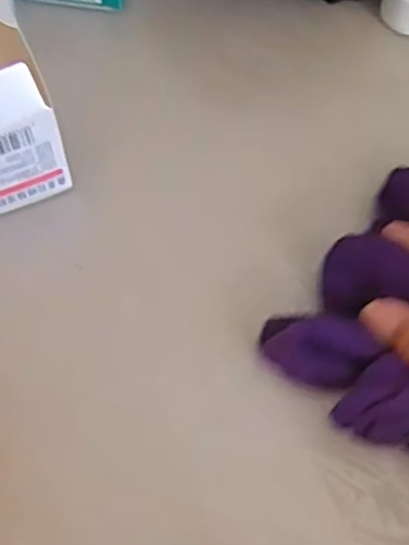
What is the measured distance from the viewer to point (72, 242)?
14.13 inches

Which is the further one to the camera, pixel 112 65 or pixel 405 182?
pixel 112 65

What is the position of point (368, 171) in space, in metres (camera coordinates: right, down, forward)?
(0.088, -0.054, 0.376)

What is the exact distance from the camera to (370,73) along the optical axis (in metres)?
0.40

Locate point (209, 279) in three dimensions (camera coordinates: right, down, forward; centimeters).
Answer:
(0.2, 0.4, 35.4)

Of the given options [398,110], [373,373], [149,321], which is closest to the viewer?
[373,373]

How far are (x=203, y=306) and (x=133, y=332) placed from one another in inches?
1.48

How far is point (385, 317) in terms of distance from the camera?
31.1 cm

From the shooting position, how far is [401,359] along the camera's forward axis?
1.004 ft

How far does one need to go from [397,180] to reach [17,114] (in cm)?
19.1

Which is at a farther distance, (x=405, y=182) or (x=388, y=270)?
(x=405, y=182)

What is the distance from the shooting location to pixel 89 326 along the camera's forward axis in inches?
13.46

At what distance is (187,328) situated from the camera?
34.4 cm

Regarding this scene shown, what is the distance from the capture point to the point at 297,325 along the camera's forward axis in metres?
0.31

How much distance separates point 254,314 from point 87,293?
8.5cm

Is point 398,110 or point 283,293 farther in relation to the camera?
point 398,110

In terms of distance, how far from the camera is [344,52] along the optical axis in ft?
1.34

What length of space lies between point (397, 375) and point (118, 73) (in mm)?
234

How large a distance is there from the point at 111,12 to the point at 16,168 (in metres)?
0.14

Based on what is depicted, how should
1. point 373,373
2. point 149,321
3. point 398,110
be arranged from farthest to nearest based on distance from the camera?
point 398,110 → point 149,321 → point 373,373

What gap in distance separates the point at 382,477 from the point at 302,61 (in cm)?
23.7

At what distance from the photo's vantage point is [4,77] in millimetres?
295

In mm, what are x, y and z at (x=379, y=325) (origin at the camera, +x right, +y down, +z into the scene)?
(78, 24, 312)
